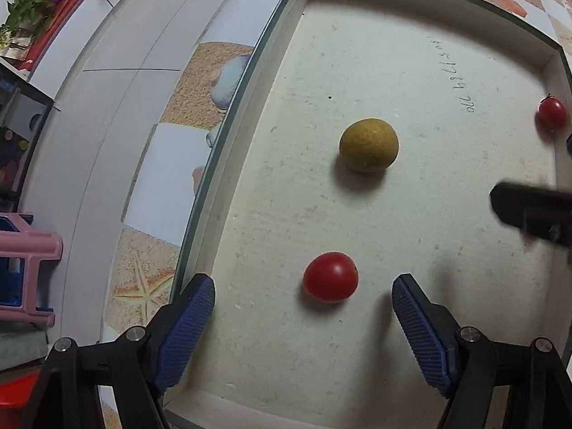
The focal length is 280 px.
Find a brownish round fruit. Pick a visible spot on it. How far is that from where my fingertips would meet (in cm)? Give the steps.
Where the fingertips would meet: at (302, 275), depth ≈ 13.1 cm
Brownish round fruit: at (368, 144), depth ≈ 11.7 cm
Forward = object depth − fingertip depth = 11.7 − 13.1 = -1.4 cm
Right of the fingertips ≈ 2.9 cm
Down from the fingertips ≈ -6.0 cm
Straight-line distance = √(forward² + right² + down²) = √((-1.4)² + 2.9² + (-6.0)²) = 6.8 cm
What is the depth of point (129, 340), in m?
0.066
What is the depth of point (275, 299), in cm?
12.9
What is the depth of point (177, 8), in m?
0.919
